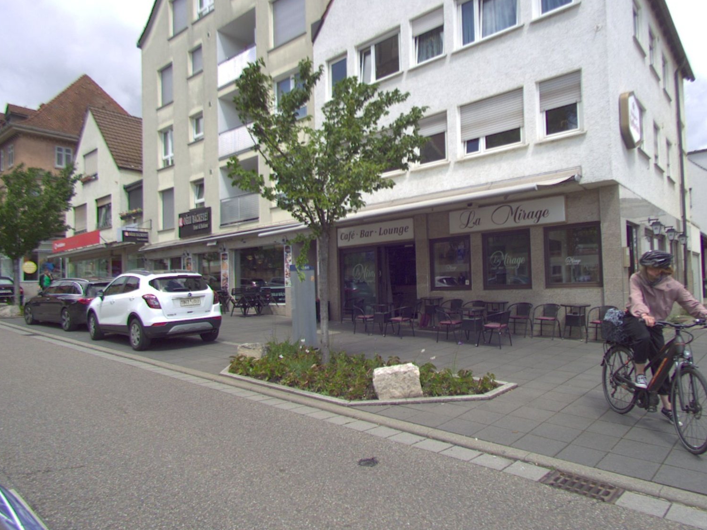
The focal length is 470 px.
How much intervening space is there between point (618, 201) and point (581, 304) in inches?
86.8

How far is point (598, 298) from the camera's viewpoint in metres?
9.66

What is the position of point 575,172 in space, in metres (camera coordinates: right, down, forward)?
(4.51, -1.82, 9.32)

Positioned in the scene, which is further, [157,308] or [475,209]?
[475,209]

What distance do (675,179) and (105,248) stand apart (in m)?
26.3

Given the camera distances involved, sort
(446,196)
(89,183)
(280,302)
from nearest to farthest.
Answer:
1. (446,196)
2. (280,302)
3. (89,183)

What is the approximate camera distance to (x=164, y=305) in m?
9.91

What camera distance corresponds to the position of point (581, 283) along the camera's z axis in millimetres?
9963

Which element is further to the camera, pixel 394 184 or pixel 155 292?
pixel 155 292

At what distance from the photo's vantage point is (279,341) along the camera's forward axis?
10545 mm

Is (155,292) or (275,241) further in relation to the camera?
(275,241)

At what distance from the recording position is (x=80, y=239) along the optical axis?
2638cm

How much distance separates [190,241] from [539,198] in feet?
47.0

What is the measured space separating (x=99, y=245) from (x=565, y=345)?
74.5ft

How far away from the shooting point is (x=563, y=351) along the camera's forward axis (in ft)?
27.0

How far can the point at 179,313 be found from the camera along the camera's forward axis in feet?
33.1

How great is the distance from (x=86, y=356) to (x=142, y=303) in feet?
4.59

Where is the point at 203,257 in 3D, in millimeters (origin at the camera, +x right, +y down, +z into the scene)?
(-6368, -321, 20748)

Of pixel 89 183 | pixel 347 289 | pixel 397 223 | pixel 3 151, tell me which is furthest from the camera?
pixel 3 151

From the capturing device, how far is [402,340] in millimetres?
9942

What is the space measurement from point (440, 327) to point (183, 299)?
6.01 metres

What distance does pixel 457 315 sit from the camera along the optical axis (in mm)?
11997

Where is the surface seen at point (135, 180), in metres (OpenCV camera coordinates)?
(-11.33, -4.30, 25.50)
